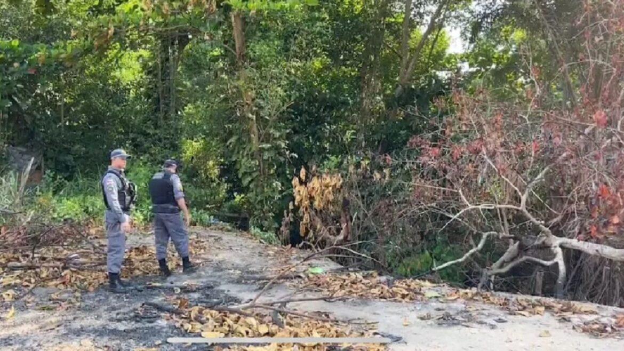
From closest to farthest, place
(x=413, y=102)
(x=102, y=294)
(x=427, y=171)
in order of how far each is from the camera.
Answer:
(x=102, y=294), (x=427, y=171), (x=413, y=102)

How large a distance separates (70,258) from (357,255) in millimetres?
4564

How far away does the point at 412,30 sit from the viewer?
14.1m

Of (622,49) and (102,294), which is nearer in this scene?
(102,294)

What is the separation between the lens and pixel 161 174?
7.39 m

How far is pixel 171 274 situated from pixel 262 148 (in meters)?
4.43

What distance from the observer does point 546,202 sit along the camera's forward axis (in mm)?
9047

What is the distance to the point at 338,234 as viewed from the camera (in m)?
10.4

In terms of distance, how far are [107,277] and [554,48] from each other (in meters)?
9.45

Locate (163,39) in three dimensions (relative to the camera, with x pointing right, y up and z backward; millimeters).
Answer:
(-3504, 3202, -13484)

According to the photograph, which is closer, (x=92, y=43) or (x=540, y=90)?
(x=540, y=90)

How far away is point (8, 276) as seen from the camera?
23.1ft

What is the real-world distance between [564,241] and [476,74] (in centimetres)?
758

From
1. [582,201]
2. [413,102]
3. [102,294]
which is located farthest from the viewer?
[413,102]

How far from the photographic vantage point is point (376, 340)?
4.93 meters

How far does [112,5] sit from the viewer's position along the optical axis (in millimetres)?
12281

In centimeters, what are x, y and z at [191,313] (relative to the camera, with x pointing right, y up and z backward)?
(-116, -133, -551)

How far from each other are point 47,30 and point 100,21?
3.53m

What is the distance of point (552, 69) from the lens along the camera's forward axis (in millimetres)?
11930

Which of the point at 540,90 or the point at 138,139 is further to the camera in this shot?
the point at 138,139

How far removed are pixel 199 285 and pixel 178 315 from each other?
140cm

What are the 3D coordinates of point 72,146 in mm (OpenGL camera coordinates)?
(-5669, 675, -13516)

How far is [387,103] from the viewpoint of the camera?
42.9 feet
